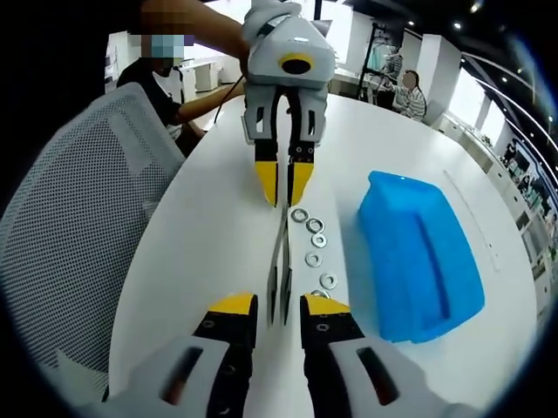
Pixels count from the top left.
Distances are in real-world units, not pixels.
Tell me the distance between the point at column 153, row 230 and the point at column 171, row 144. 138 mm
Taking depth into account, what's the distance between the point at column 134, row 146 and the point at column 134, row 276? 163 mm
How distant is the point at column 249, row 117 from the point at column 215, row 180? 98 mm
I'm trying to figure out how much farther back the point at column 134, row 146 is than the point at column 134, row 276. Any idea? 44 mm
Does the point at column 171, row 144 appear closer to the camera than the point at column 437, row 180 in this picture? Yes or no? yes
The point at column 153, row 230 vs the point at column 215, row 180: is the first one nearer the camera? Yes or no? yes
